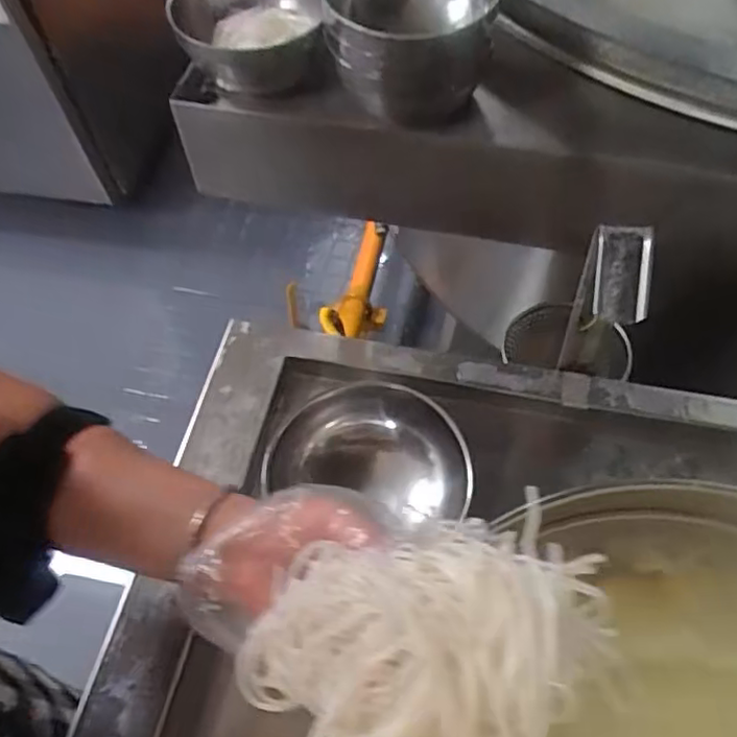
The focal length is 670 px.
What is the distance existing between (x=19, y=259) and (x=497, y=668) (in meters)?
1.619

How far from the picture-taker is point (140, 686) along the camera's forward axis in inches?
18.50

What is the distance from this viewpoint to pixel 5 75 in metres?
1.253

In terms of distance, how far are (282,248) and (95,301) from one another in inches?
17.68

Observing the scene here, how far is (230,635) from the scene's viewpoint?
0.318 metres

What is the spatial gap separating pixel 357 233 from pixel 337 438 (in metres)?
1.129

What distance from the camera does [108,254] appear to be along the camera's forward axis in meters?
1.577

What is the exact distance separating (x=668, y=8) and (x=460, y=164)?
50.8 cm

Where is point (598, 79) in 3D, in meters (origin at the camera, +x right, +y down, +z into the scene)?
(0.228, -0.286, 0.670)

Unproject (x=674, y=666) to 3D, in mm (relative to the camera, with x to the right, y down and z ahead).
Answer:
(259, 252, 549)

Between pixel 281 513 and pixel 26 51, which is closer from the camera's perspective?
pixel 281 513

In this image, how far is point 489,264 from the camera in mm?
1242

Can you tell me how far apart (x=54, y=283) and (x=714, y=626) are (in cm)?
149.6

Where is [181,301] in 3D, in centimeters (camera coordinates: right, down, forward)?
(-43.3, -15.5, 157.9)

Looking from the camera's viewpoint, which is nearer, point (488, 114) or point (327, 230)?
point (488, 114)

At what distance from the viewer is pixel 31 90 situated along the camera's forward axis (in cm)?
127.5

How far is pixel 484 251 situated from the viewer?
47.47 inches

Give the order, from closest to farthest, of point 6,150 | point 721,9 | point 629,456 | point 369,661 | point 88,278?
point 369,661, point 629,456, point 721,9, point 6,150, point 88,278

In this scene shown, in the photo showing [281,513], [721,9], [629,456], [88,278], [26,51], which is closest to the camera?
[281,513]

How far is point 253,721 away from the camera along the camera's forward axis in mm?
505

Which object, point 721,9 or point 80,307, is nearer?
point 721,9

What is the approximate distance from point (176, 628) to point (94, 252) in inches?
50.23

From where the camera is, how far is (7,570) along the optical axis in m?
0.357
